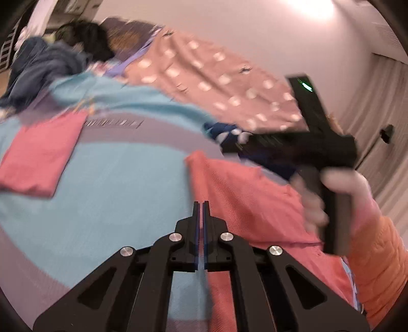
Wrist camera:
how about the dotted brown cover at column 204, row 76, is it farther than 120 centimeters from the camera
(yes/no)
no
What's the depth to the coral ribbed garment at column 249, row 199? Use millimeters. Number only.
243
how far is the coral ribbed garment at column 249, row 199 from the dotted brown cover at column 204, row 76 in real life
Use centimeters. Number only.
83.7
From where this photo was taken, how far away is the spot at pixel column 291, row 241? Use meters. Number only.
0.213
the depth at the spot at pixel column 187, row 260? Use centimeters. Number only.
6.6
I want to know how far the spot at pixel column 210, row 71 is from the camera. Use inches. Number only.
33.8
